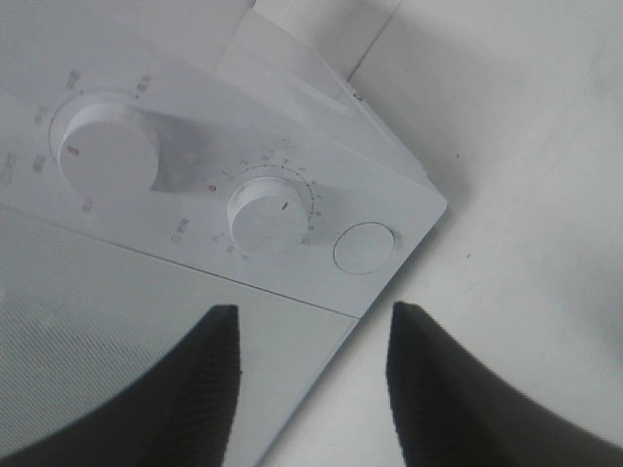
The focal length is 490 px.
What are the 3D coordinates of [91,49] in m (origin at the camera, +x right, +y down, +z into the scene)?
(-0.083, -0.063, 0.186)

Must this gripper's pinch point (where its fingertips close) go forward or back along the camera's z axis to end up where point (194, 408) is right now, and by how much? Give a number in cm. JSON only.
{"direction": "back", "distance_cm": 4.0}

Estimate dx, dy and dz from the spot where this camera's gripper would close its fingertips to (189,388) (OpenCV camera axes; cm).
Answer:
(-2.0, -0.3, -4.1)

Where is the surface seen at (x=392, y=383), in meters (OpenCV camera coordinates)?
(0.019, 0.040, 0.114)

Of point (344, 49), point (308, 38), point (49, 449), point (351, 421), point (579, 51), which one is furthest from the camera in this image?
point (308, 38)

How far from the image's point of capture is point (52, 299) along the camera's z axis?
0.792ft

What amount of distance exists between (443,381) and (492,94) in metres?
0.25

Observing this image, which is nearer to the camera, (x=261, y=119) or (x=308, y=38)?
(x=261, y=119)

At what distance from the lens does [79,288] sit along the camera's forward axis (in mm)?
241

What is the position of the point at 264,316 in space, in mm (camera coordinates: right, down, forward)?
(-27, 58, 278)

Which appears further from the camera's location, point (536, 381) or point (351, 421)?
point (351, 421)

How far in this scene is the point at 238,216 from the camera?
219mm

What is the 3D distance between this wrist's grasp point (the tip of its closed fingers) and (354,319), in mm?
179

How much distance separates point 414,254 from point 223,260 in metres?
0.12

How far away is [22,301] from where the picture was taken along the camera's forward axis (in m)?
0.24

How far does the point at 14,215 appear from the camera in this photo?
215 millimetres

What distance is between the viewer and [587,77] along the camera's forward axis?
24.3 centimetres

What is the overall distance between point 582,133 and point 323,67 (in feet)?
0.82

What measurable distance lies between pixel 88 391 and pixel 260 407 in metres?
0.10

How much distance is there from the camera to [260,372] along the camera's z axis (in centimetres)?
30.1

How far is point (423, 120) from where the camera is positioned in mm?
347

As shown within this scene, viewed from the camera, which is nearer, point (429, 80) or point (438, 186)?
point (438, 186)

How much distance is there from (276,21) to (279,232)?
2.100ft

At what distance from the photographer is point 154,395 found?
3.04 inches

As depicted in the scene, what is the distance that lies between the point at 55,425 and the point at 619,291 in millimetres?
296

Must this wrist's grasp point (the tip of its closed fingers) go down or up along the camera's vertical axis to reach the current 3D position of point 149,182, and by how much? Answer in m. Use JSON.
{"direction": "up", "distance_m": 0.044}

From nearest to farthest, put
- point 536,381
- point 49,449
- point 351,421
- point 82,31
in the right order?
point 49,449 → point 82,31 → point 536,381 → point 351,421
